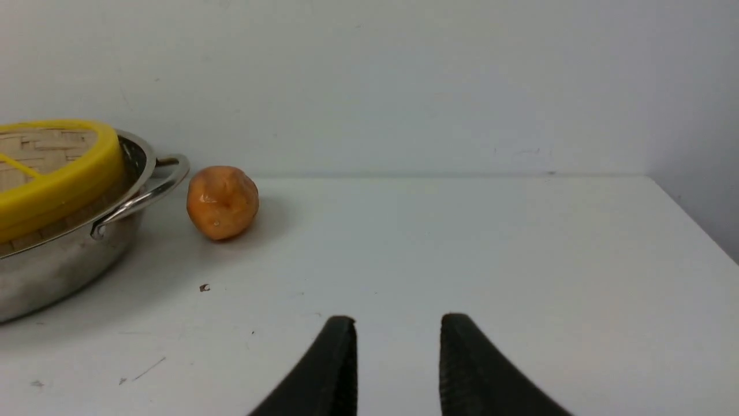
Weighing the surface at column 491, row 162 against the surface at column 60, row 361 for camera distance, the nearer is the surface at column 60, row 361.
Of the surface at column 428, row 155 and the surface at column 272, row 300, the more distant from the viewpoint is the surface at column 428, row 155.
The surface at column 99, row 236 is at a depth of 355 mm.
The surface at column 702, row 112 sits 517 mm from the camera.
